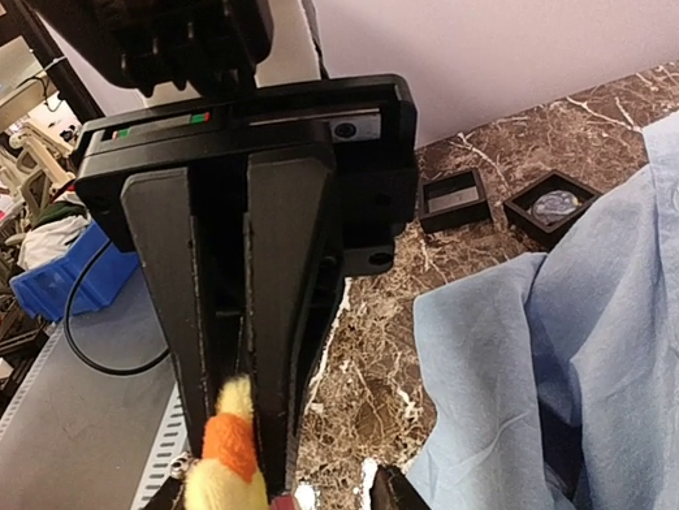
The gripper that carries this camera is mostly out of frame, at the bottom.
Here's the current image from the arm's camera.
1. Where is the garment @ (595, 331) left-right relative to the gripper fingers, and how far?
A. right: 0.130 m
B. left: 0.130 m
A
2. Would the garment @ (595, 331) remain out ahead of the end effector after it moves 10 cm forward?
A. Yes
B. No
B
